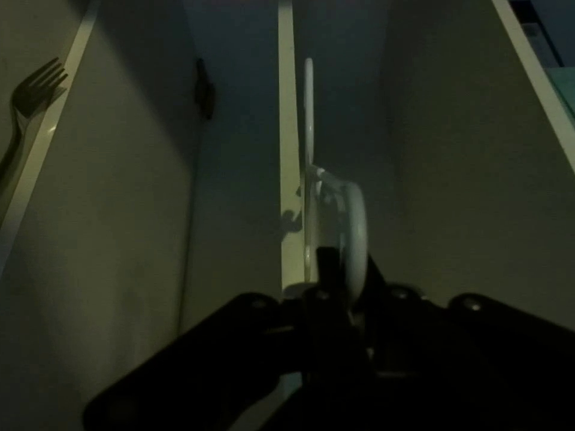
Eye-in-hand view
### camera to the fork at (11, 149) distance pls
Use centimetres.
28.4 centimeters

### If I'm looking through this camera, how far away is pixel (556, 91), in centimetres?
32.8 centimeters

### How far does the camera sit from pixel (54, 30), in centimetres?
34.9 centimeters

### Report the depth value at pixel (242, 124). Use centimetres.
85.4 centimeters

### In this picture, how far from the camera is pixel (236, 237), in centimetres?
71.8 centimeters

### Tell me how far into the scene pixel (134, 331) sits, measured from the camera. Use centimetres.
46.7 centimeters

